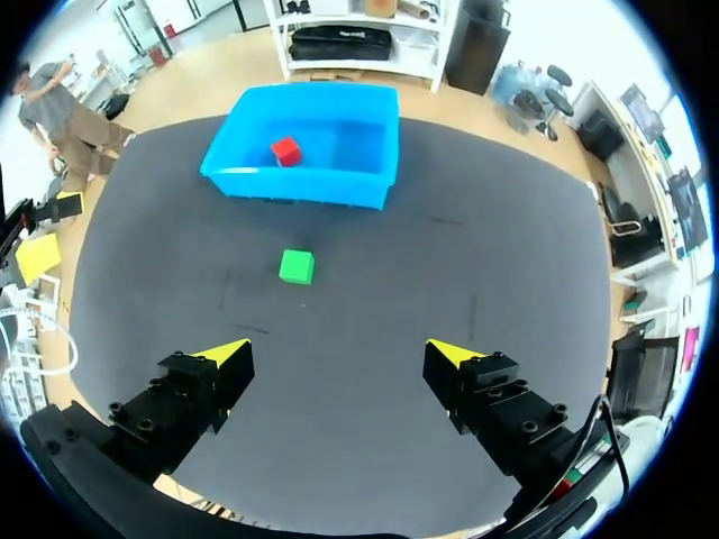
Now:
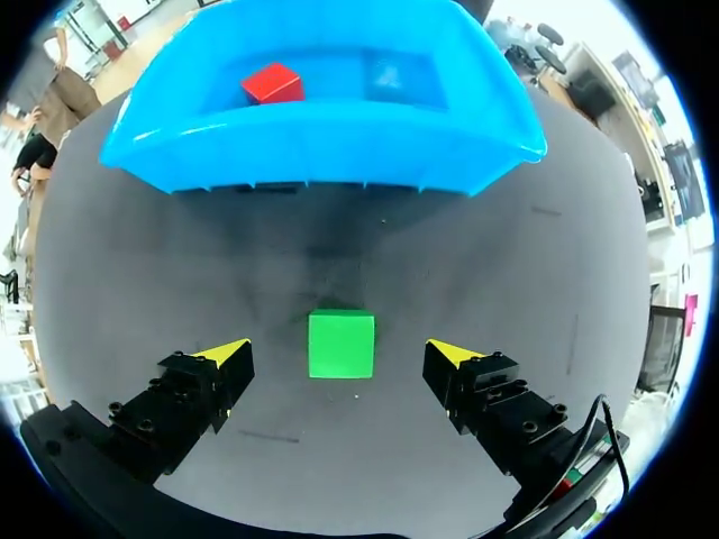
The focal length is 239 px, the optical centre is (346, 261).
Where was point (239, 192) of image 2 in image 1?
[264, 201]
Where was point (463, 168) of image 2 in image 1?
[364, 195]
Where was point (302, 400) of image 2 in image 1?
[275, 304]
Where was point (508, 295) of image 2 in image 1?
[400, 266]
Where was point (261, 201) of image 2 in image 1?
[274, 208]
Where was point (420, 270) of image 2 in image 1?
[344, 245]
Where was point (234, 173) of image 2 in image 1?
[264, 192]
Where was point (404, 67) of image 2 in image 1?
[363, 136]
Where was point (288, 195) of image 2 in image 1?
[288, 206]
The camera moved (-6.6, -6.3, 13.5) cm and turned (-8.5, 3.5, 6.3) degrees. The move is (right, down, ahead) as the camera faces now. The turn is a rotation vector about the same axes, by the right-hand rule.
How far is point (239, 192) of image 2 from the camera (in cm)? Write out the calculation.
Same point in image 1: (264, 201)
Lens distortion: too large to triangulate
Depth by eye ≈ 13.7 cm
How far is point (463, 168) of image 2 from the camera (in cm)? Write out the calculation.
Same point in image 1: (364, 195)
Lens distortion: too large to triangulate
Depth by eye ≈ 10.5 cm
